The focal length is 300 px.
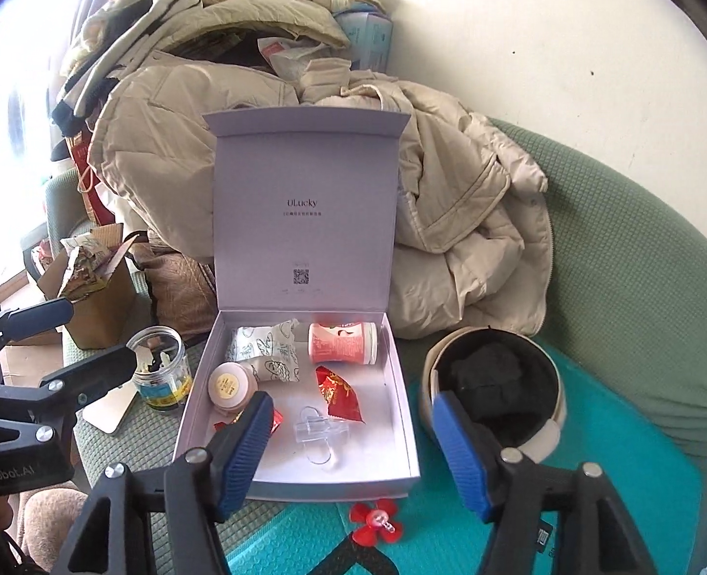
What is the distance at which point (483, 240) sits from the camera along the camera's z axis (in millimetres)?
404

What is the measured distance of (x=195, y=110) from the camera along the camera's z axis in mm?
329

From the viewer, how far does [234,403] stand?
0.288 m

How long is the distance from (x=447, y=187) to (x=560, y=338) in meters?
0.344

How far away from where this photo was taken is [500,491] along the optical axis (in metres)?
0.058

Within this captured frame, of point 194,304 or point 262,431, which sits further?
point 194,304

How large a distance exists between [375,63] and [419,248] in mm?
595

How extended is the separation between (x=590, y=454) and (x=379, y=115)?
50.9 centimetres

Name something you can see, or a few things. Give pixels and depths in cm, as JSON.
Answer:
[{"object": "red flower clip", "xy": [378, 520], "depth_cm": 20.4}]

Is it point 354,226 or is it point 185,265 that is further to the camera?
point 185,265

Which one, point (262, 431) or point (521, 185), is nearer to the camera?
point (262, 431)

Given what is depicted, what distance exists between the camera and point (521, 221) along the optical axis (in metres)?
0.430

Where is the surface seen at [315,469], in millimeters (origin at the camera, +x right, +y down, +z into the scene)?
(-39, 183, 261)

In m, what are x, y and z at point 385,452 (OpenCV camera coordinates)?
(0.034, 0.174, 0.283)

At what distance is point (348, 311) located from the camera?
38.4cm

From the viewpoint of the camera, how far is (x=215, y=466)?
0.066 m

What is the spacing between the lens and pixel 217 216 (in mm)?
336

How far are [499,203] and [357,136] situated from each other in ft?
0.798
